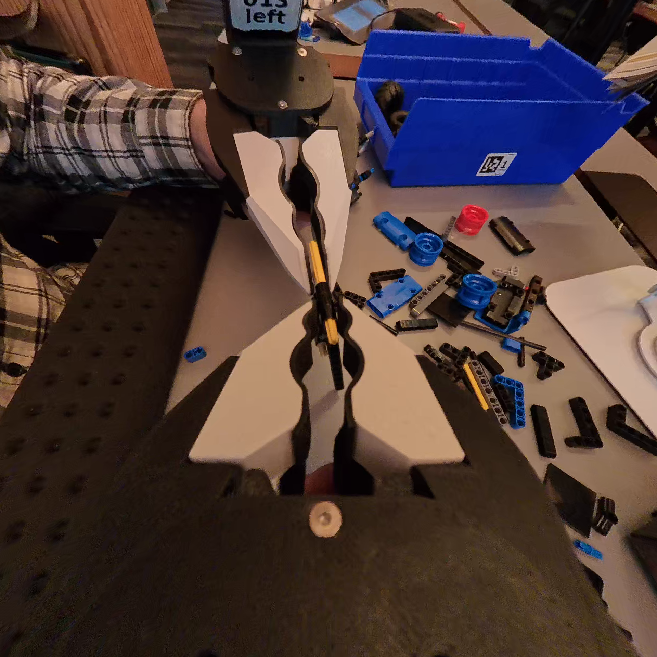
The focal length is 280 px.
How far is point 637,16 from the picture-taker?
1.463 meters

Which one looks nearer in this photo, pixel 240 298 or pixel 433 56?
pixel 240 298

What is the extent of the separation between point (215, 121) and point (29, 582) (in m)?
0.265

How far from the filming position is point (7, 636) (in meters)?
0.130

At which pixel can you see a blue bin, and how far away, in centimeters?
(480, 106), 28.9 centimeters

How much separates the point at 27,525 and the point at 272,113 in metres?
0.272

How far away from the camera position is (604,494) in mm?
198

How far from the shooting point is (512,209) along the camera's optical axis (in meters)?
0.364

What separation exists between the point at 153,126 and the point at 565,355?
0.431 metres

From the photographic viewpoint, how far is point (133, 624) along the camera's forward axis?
3.8cm

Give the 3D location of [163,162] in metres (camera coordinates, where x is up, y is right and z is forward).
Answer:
(0.162, -0.161, 0.269)

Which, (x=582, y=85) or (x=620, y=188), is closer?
(x=582, y=85)

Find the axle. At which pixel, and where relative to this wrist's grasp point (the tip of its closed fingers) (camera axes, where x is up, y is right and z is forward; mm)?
(316,261), offset (23, -8, 2)

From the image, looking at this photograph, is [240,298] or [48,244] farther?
[48,244]

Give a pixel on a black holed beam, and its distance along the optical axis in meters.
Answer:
(335,366), 0.152 meters

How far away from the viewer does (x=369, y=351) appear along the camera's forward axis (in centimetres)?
9.7

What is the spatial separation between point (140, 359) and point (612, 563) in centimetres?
34.8

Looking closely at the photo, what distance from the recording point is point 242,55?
6.57 inches

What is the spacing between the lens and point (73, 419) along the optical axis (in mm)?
180

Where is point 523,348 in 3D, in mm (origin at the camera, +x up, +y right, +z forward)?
(-18, 177, 251)
